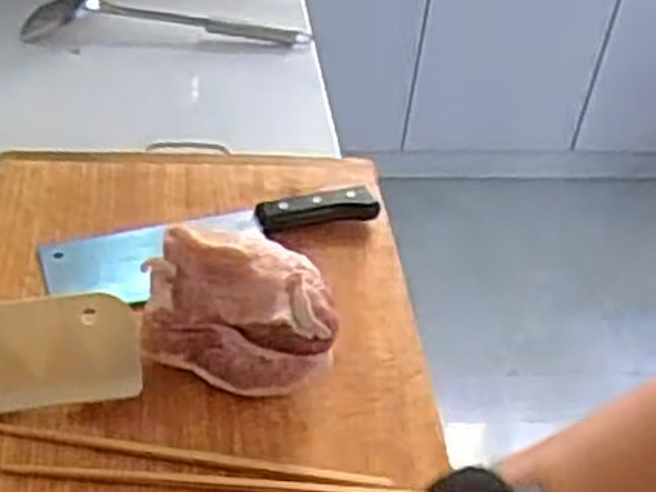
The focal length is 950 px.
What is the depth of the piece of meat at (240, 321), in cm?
64.6
